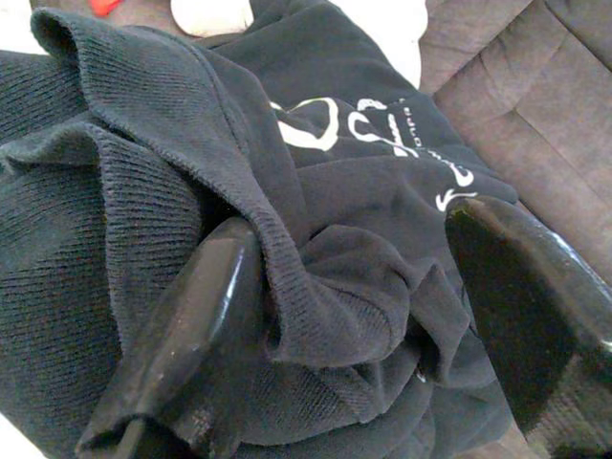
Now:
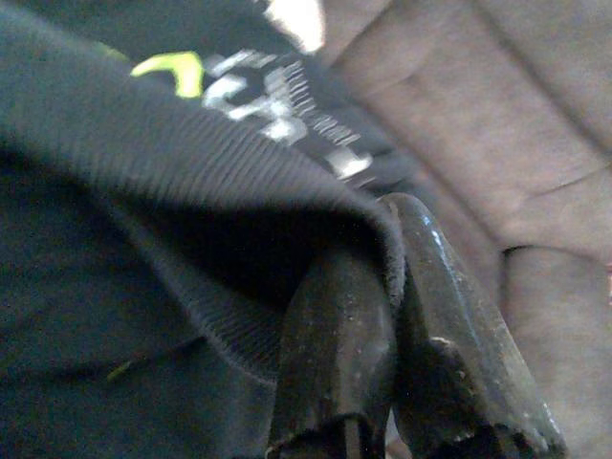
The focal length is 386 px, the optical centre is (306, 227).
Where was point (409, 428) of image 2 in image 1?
on the gripper
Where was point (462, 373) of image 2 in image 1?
on the gripper
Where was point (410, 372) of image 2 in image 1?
on the gripper
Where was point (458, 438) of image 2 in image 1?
on the gripper
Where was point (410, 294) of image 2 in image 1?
on the gripper
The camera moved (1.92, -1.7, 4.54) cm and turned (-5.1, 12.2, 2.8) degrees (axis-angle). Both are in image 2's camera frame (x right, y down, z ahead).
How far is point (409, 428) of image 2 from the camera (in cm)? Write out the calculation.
Match in image 1: it moves with the camera, so can't triangulate
Depth ≈ 5.4 cm
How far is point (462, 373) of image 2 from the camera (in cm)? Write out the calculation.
Match in image 1: it moves with the camera, so can't triangulate
Depth ≈ 4.8 cm
